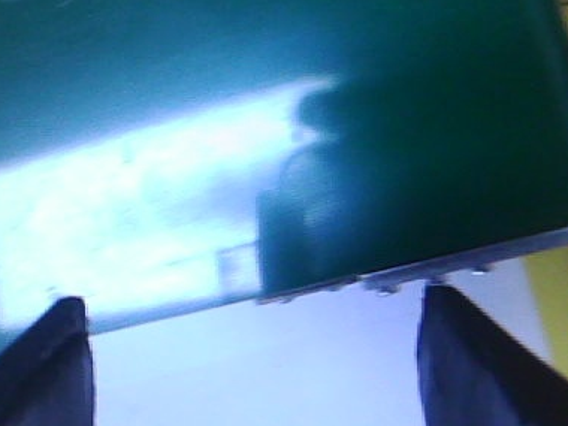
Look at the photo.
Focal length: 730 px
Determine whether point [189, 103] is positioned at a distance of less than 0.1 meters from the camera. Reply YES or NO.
NO
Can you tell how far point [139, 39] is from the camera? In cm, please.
About 21.7 centimeters
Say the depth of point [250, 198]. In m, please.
About 0.220 meters
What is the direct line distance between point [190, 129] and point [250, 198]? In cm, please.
About 2.7 centimeters
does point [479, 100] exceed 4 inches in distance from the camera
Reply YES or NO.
YES
